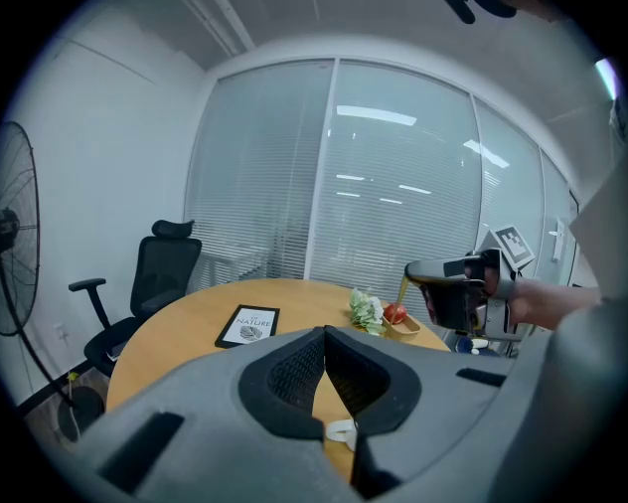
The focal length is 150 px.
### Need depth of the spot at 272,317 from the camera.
463 millimeters

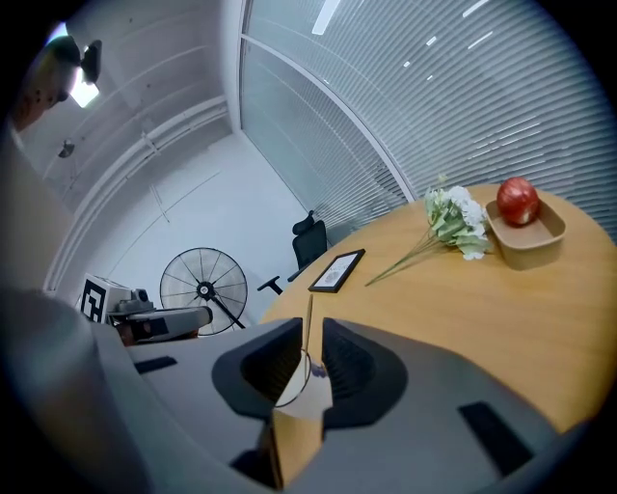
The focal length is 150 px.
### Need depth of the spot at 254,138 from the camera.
1328 millimeters

